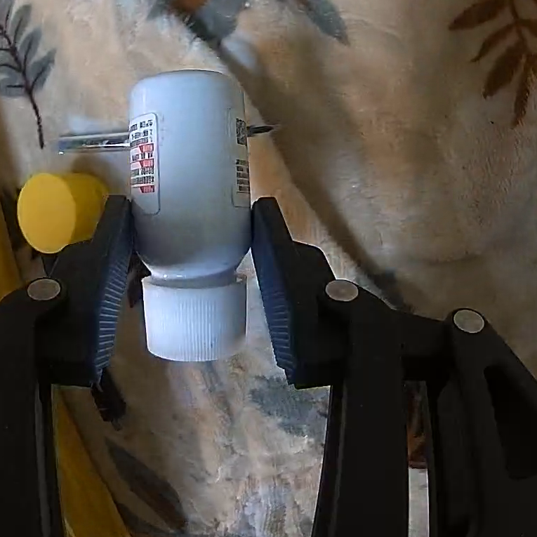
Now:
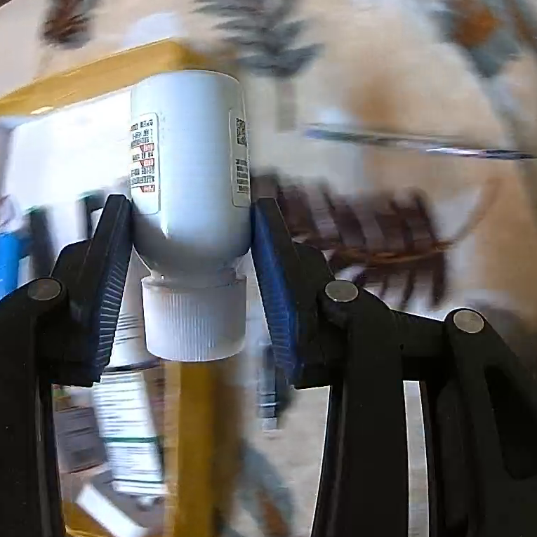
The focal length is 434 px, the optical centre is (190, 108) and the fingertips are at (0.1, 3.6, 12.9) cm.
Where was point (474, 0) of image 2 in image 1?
out of view
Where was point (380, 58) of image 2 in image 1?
[102, 51]
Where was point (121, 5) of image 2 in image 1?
out of view
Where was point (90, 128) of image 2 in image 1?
out of view
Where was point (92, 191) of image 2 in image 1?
out of view
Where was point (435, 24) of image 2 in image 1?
out of view
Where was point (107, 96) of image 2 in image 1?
out of view
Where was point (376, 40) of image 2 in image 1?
[96, 32]
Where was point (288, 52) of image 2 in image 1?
[29, 67]
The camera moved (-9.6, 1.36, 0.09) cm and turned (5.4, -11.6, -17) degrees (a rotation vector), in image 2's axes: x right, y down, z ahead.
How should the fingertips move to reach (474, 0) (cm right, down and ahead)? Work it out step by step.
Match in image 1: out of view, so can't triangulate
Depth: about 19.2 cm
Right of the camera: about 15.3 cm
Down from the camera: about -5.8 cm
Offset = (right, down, depth) - fingertips = (15.3, -5.8, 19.2) - (0.1, 3.6, 12.9) = (15.2, -9.4, 6.3) cm
Would the fingertips close on that exact spot? no
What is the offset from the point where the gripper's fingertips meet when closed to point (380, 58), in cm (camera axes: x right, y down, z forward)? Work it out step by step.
Match in image 1: (102, 51)
Lens distortion: too large to triangulate
Depth: about 21.5 cm
Right of the camera: about 10.1 cm
Down from the camera: about -2.6 cm
Offset = (right, down, depth) - fingertips = (10.1, -2.6, 21.5) - (0.1, 3.6, 12.9) = (10.0, -6.2, 8.6) cm
Would the fingertips close on that exact spot? no
